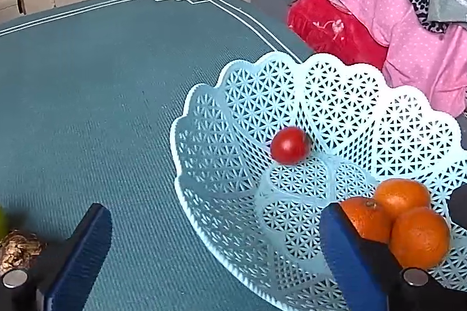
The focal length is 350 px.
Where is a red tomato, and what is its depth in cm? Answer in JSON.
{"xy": [289, 145], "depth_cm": 23.0}
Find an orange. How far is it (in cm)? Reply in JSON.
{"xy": [420, 234], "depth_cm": 15.9}
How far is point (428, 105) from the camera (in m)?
0.24
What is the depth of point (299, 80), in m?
0.27
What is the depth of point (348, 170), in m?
0.25
